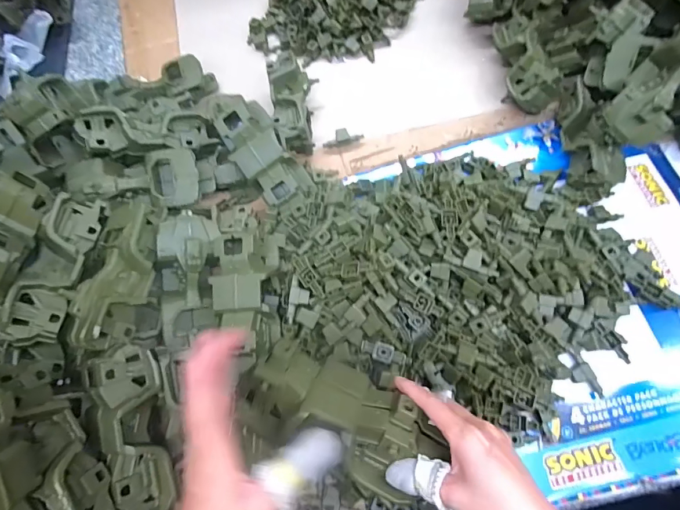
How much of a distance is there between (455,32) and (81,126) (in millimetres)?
638

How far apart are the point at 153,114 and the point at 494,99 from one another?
0.563 metres

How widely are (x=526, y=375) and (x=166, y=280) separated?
0.469 metres

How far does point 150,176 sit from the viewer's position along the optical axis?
541 mm

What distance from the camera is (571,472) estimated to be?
0.473 meters

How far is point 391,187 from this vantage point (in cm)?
59.1

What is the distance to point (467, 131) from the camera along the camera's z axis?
2.158 feet

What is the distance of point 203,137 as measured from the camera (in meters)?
0.603

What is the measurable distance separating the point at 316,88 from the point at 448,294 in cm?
45.1

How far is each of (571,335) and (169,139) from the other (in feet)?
1.969

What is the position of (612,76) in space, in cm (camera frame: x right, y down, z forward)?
(38.0, -24.8, 55.2)

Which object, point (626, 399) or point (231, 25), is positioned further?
point (231, 25)

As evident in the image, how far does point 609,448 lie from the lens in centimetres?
47.9

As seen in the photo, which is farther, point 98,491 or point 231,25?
point 231,25

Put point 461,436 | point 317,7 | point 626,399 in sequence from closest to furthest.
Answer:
point 461,436 < point 626,399 < point 317,7

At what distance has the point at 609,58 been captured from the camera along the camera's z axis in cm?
55.7

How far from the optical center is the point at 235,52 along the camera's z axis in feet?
2.470

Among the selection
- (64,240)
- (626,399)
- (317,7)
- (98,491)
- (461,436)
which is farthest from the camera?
(317,7)

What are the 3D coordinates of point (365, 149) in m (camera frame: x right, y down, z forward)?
(0.043, -0.177, 0.664)

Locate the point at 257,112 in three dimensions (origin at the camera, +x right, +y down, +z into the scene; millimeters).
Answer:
(-121, -208, 580)

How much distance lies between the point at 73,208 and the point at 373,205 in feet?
1.222

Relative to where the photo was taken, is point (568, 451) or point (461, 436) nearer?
point (461, 436)

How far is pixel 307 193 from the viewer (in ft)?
1.884
